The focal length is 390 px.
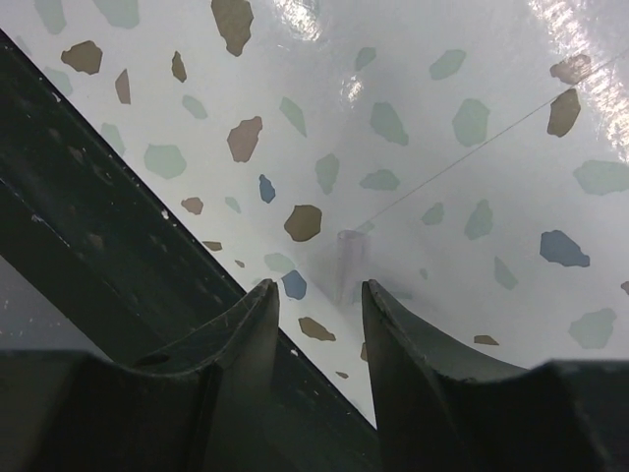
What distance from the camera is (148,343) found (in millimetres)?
217

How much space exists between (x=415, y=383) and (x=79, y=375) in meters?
0.049

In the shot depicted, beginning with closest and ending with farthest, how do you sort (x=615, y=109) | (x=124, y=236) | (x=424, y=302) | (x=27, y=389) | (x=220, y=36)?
(x=27, y=389)
(x=615, y=109)
(x=220, y=36)
(x=424, y=302)
(x=124, y=236)

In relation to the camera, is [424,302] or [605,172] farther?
[424,302]

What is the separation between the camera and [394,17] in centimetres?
11.9

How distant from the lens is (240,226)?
171 mm

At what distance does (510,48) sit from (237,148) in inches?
3.97

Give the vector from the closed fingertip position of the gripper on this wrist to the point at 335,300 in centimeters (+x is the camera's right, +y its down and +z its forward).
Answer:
(0.7, 0.8, 2.6)

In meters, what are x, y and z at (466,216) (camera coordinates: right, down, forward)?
(0.053, -0.009, 0.141)

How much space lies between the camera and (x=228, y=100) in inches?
5.76

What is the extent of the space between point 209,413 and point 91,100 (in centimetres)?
15.6

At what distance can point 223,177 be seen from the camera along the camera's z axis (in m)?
0.162

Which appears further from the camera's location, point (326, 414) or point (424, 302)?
point (326, 414)

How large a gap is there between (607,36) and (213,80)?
0.414ft

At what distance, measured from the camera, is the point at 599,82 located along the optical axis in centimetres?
11.2

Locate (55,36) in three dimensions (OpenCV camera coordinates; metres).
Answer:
(-0.108, -0.083, 0.154)

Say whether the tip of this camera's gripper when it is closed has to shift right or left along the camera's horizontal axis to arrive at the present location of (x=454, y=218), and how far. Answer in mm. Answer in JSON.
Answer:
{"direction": "right", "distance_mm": 50}

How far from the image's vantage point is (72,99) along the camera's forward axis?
16.5 centimetres

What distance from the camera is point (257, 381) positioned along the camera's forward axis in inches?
4.07

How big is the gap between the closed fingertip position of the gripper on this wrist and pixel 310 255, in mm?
22

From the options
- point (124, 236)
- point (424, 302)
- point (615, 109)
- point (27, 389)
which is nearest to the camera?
point (27, 389)

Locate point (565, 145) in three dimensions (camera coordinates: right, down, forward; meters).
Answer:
(0.077, -0.031, 0.122)

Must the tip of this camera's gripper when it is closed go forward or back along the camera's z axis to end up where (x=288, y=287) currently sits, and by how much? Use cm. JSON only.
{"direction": "forward", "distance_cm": 3.0}

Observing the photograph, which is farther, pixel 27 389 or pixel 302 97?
pixel 302 97

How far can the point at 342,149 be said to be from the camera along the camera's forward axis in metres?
0.143

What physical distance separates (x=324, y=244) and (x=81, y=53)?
0.125m
